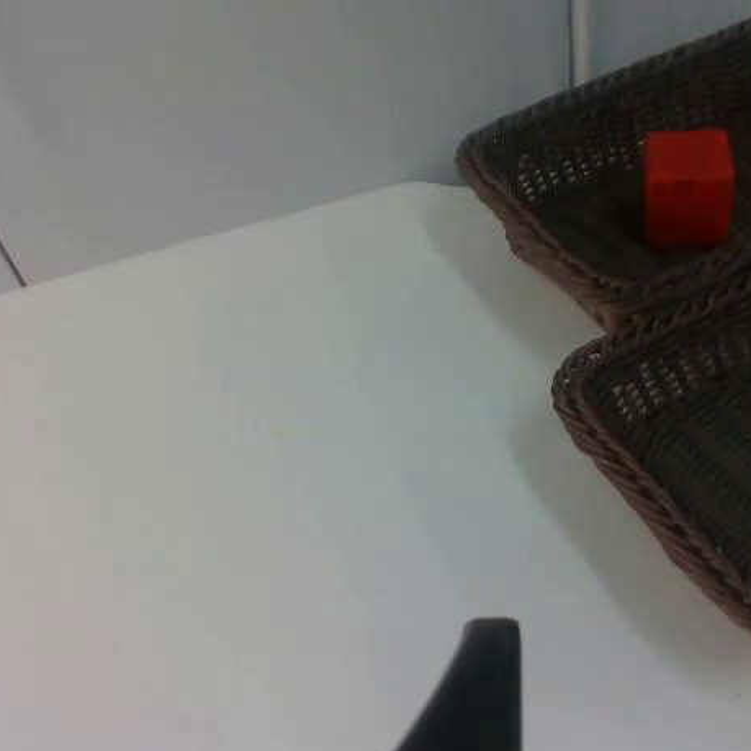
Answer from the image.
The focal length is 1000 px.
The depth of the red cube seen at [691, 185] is 23.1in.
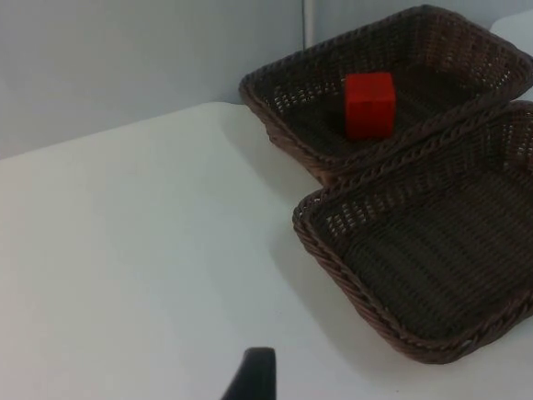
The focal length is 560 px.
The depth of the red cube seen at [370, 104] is 23.1in.
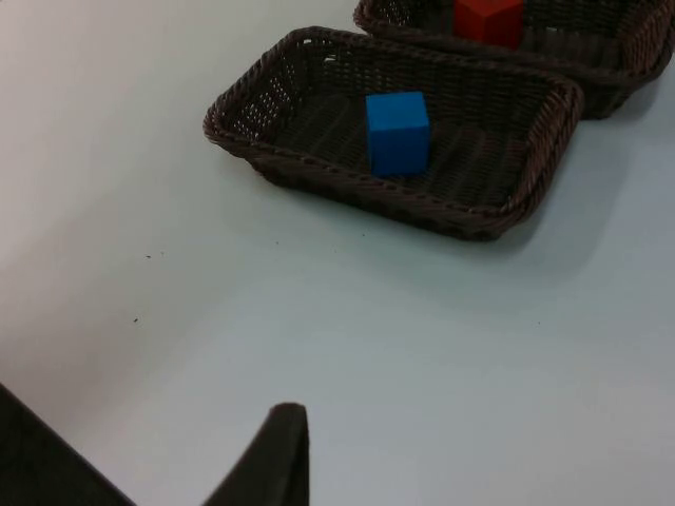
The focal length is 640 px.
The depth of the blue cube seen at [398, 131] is 20.7in.
